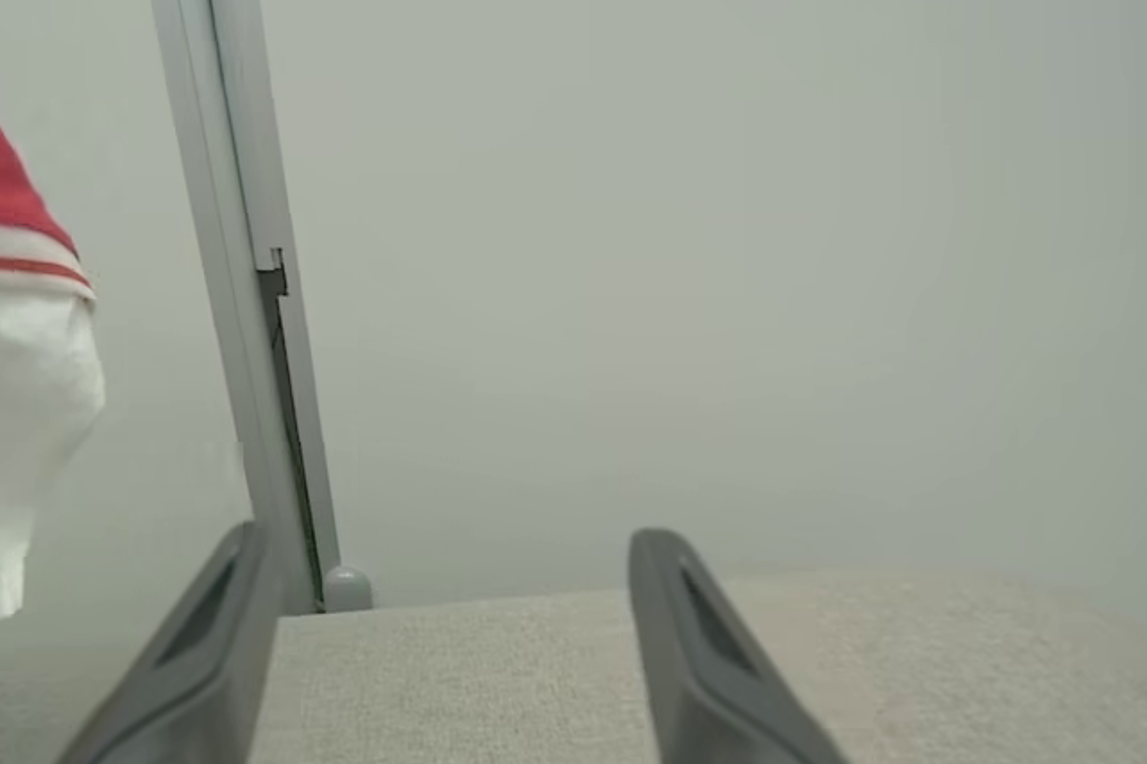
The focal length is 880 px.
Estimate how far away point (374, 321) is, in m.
0.63
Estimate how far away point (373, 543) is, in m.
0.71
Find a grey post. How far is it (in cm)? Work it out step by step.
Position in the image: (231, 228)
Edges: (201, 248), (292, 231)
Size in pixels = sqrt((292 - 201)^2 + (248 - 231)^2) = 93 px
Actual size: about 6.6 cm
Distance = focal length * actual size / size in pixels = 880 * 6.6 / 93 = 62.5 cm
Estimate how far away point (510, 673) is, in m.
0.36
